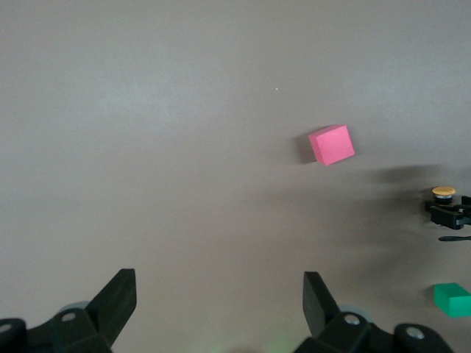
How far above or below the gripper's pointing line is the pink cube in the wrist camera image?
10 centimetres up.
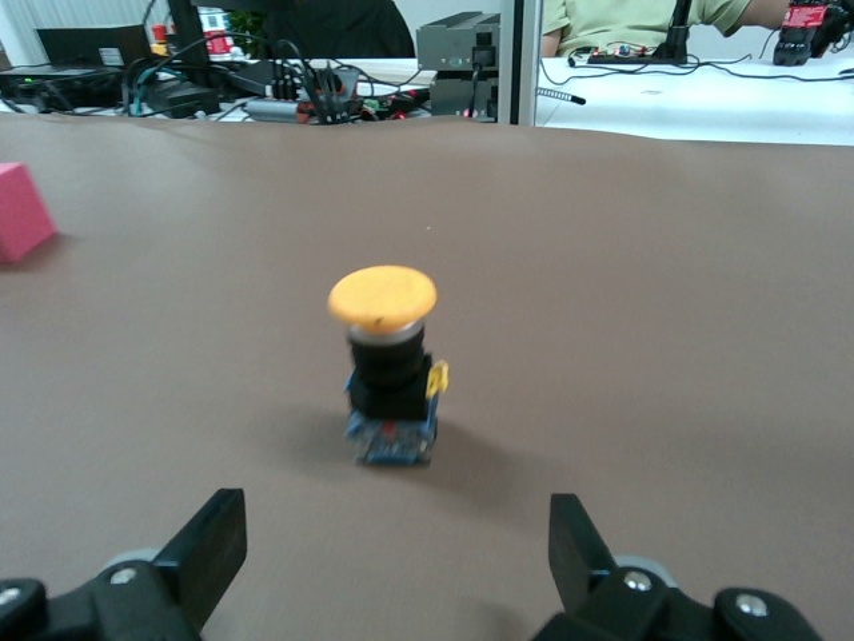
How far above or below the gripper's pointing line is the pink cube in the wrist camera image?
12 centimetres up.
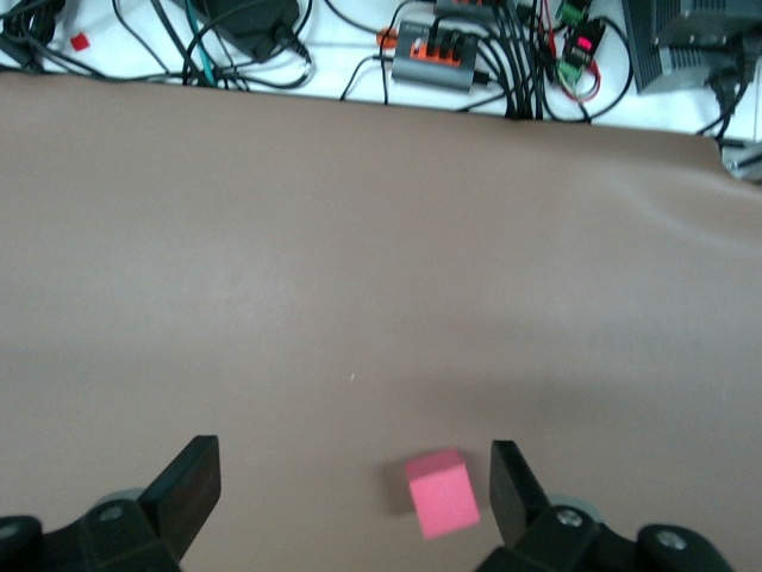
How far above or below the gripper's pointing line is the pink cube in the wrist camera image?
15 centimetres down.
